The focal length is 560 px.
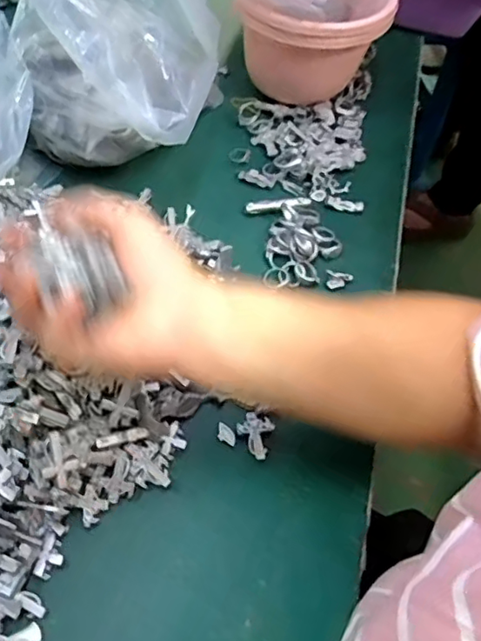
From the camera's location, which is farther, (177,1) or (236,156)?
(236,156)

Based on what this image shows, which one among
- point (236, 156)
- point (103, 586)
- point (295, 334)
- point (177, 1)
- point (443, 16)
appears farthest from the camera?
point (443, 16)

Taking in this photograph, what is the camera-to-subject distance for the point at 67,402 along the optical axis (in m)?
0.359

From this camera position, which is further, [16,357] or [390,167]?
[390,167]

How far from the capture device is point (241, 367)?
0.294 meters

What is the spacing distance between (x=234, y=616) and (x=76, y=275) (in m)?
0.228

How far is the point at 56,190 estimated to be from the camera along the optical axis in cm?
51.0

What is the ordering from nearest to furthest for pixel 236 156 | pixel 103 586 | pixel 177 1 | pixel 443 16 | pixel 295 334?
pixel 295 334
pixel 103 586
pixel 177 1
pixel 236 156
pixel 443 16

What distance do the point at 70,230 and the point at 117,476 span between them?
0.548 ft

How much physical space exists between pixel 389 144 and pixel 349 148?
2.09 inches

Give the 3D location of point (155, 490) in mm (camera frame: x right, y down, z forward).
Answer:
(-59, 117, 377)

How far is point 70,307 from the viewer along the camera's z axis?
29.2cm

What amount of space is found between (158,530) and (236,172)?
1.132ft

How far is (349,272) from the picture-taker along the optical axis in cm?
50.4

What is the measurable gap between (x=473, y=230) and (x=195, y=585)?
1.340 meters

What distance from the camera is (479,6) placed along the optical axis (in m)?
0.667

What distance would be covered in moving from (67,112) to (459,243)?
1.219 m

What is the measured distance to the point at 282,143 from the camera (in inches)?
22.80

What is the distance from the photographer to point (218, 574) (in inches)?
14.01

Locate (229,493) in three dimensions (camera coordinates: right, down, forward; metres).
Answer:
(-0.009, 0.119, 0.386)

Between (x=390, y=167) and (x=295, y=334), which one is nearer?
(x=295, y=334)

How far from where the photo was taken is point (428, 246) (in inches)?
58.14

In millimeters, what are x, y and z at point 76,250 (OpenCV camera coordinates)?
(-89, -37, 294)
